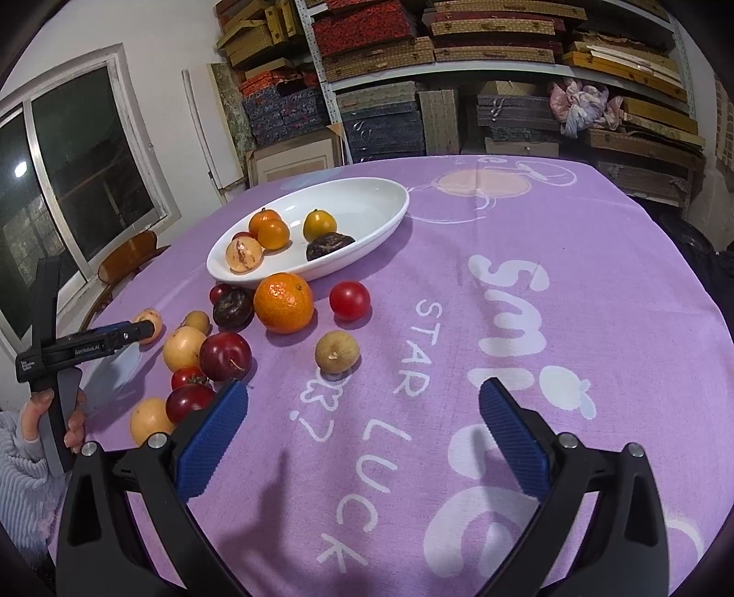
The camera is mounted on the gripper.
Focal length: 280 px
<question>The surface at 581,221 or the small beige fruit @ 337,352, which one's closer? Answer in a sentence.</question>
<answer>That's the small beige fruit @ 337,352.</answer>
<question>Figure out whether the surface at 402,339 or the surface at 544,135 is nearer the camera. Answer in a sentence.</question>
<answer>The surface at 402,339 is closer to the camera.</answer>
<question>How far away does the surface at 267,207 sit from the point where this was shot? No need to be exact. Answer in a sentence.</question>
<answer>That's 41 cm.</answer>
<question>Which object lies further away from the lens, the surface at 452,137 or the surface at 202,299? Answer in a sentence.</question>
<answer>The surface at 452,137 lies farther out.</answer>
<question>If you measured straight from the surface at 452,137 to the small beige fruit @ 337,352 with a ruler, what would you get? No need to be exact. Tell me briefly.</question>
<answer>About 131 cm apart.</answer>
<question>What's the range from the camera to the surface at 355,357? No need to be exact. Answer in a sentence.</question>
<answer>It's 18 cm away.</answer>
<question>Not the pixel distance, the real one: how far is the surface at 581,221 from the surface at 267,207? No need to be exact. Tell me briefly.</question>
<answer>Roughly 45 cm.</answer>
